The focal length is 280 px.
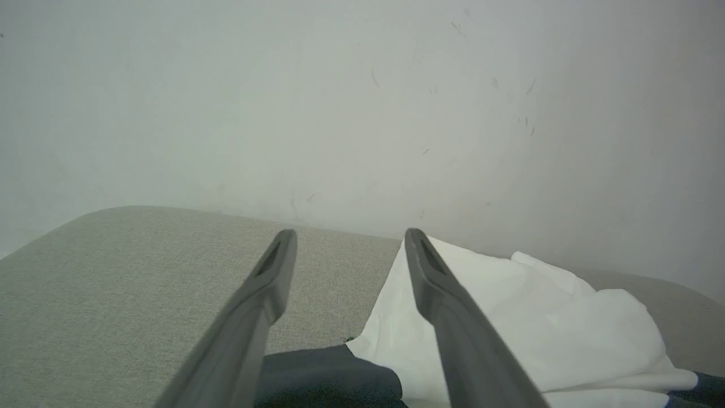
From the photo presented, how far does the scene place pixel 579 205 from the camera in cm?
55.7

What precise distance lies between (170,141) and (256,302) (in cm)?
55.7

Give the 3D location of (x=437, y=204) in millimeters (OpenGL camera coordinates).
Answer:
(156, -13, -560)

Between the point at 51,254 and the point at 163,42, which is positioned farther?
the point at 163,42

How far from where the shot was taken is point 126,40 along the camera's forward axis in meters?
0.43

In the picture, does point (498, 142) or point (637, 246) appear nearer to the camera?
point (498, 142)

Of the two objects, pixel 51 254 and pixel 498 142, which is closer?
pixel 51 254

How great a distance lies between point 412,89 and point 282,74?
21.7 cm

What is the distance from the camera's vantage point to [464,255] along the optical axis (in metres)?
0.39

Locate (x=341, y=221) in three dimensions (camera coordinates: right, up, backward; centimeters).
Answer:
(-4.0, -5.0, -58.0)

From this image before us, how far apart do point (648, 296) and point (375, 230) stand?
1.494ft

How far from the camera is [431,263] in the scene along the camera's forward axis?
0.09m

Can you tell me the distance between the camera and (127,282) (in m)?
0.26

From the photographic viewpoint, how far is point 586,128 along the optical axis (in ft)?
1.60

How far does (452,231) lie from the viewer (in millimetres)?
587

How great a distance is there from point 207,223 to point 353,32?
1.191ft

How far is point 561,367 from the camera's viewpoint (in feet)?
0.75
